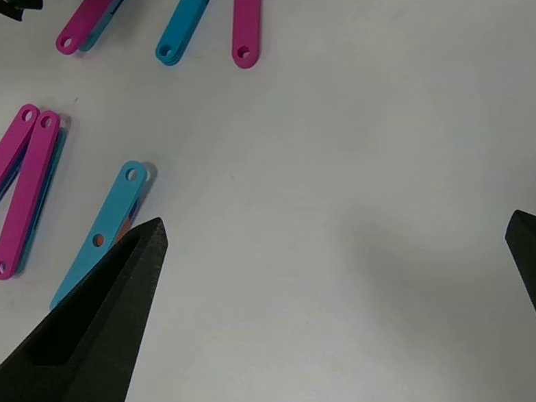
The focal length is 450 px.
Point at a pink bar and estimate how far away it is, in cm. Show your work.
Pixel: (39, 155)
Endpoints: (0, 279), (52, 111)
Apparent size = √((52 - 0)² + (279 - 111)²) = 176 px
Actual size ≈ 12.8 cm
Distance from the camera = focal length × actual size / apparent size = 450 × 12.8 / 176 = 32.7 cm
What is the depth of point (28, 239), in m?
0.330
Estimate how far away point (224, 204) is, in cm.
29.4
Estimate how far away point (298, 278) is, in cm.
27.2
